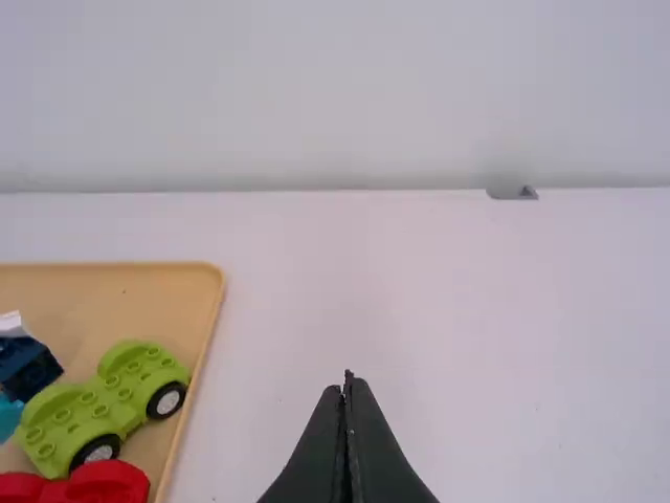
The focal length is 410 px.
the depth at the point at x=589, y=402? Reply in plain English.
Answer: Its depth is about 0.292 m.
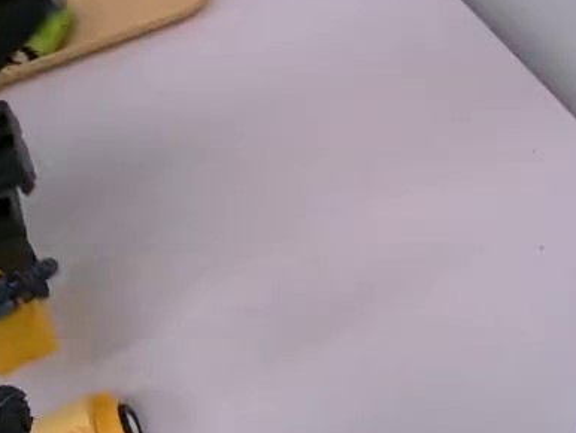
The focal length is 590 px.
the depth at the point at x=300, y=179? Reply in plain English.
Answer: Its depth is about 0.397 m.
